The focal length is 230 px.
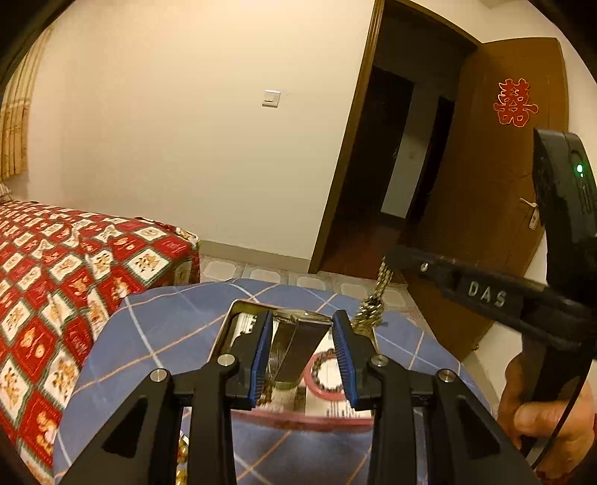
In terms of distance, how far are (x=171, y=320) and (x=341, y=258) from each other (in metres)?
1.654

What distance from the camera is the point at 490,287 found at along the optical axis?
63 millimetres

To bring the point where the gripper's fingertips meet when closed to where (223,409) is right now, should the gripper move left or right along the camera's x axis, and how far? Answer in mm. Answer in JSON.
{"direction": "left", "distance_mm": 22}

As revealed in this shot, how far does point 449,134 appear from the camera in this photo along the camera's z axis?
1222 millimetres

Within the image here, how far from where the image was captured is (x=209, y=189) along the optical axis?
126.0cm

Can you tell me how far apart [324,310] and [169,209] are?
1357 millimetres

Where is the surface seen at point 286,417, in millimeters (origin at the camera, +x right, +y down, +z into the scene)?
(-13, 150, 177)

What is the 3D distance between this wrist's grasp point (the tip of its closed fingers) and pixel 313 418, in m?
0.128

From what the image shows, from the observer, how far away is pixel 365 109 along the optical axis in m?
2.304

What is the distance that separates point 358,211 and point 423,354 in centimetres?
284.6

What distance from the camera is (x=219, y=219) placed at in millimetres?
1363

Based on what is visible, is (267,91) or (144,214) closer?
(267,91)

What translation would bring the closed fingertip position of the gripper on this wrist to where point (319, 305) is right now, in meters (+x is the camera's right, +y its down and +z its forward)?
(0.032, 0.046, 0.244)

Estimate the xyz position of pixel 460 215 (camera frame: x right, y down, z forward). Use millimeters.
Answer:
(988, -255, 1148)

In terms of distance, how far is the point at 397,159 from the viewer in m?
2.643

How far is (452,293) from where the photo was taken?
0.078 metres

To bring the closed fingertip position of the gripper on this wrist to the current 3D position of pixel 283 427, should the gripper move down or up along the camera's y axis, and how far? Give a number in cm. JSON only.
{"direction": "down", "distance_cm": 14.3}

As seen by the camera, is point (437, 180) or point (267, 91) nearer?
point (267, 91)

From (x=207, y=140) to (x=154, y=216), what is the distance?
63.5 cm

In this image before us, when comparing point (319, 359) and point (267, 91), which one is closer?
point (319, 359)

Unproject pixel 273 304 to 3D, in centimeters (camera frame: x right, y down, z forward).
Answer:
(-4.2, 7.4, 35.7)

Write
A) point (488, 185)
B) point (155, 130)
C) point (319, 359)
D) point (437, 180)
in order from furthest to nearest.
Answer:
1. point (437, 180)
2. point (155, 130)
3. point (488, 185)
4. point (319, 359)

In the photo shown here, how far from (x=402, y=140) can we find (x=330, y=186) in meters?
2.016

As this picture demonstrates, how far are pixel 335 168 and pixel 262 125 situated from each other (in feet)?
1.554

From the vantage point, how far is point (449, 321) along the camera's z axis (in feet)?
3.675

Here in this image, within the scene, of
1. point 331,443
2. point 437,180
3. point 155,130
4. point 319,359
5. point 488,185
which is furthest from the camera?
point 437,180

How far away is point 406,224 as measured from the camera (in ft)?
10.166
